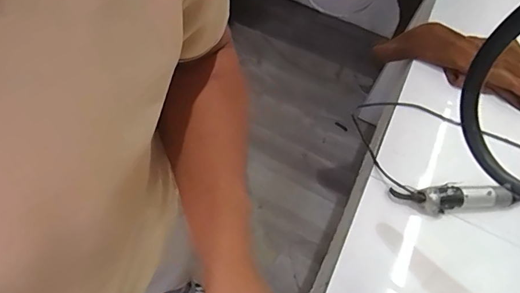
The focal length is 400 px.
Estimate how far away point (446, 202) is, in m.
0.60
